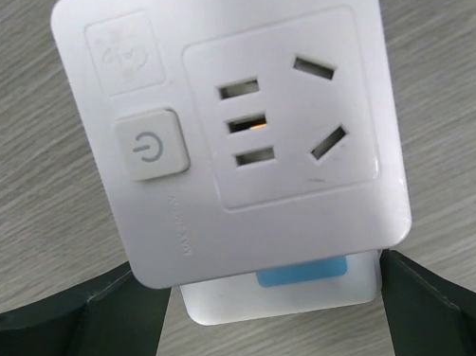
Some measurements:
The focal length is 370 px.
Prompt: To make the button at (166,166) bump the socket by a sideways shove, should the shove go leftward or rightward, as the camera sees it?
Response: rightward

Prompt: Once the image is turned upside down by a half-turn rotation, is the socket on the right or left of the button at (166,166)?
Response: left

